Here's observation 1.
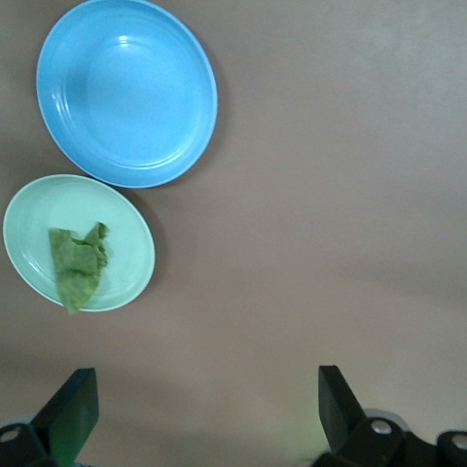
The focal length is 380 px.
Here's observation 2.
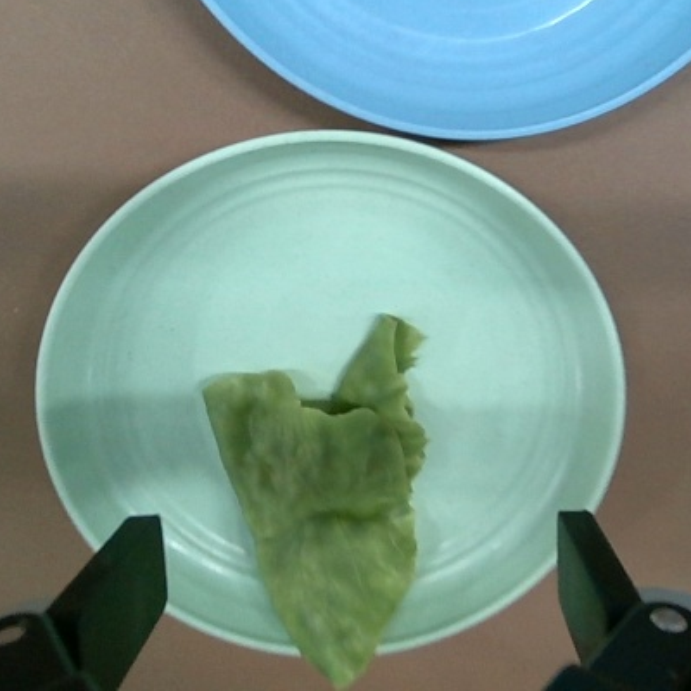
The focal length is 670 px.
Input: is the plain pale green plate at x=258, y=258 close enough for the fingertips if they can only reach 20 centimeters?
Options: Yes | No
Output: Yes
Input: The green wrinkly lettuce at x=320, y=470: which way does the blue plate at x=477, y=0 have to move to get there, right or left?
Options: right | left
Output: left
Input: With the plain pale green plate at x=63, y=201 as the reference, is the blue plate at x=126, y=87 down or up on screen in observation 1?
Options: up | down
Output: up
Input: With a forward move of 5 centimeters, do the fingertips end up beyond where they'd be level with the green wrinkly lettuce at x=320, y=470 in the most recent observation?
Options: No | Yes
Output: No
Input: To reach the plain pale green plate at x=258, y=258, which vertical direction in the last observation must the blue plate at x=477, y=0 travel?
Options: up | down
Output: down
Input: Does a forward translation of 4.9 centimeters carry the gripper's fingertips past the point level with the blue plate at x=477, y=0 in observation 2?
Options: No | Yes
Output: No
